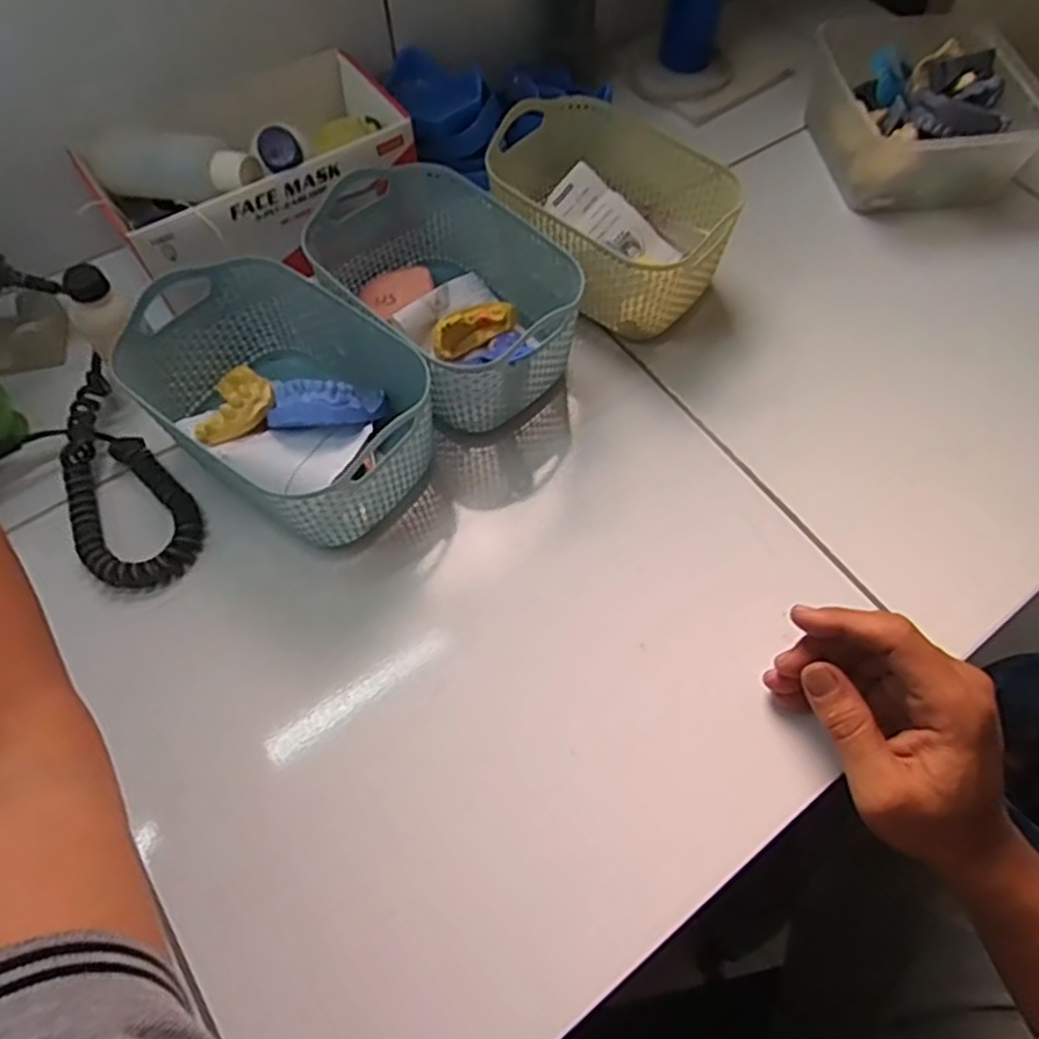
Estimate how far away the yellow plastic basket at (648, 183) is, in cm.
51.9
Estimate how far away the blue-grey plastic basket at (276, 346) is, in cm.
43.5
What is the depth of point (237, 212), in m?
0.47
